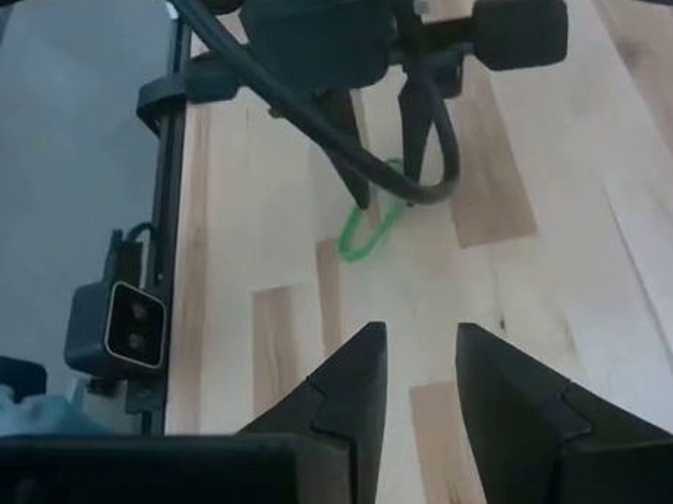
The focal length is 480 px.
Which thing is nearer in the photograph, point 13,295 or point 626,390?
point 626,390

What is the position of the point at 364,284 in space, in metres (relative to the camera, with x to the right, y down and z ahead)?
(0.017, 0.020, 0.284)

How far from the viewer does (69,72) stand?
1942mm

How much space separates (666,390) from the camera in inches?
8.50

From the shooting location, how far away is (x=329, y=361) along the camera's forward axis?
0.084 metres

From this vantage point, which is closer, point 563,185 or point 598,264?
point 598,264

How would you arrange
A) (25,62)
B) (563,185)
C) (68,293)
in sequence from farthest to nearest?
(25,62) > (68,293) > (563,185)

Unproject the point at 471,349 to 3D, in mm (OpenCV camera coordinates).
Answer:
(26, 19, 89)

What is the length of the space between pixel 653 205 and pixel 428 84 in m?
0.151

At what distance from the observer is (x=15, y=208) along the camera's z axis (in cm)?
167.4

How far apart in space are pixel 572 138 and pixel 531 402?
0.889 ft

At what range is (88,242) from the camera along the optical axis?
1520 mm

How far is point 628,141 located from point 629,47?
0.079m

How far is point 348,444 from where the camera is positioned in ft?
0.186

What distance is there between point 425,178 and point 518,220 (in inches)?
2.56

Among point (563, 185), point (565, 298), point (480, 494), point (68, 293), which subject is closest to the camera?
point (480, 494)

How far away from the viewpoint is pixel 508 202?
0.282 meters

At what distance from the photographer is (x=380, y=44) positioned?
0.555ft

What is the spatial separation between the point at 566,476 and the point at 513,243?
23.0 centimetres

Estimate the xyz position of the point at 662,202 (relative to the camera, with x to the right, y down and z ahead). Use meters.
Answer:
(0.186, -0.028, 0.256)

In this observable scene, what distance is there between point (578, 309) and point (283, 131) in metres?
0.235

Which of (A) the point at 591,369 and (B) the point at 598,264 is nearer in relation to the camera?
(A) the point at 591,369

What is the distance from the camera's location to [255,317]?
294 millimetres
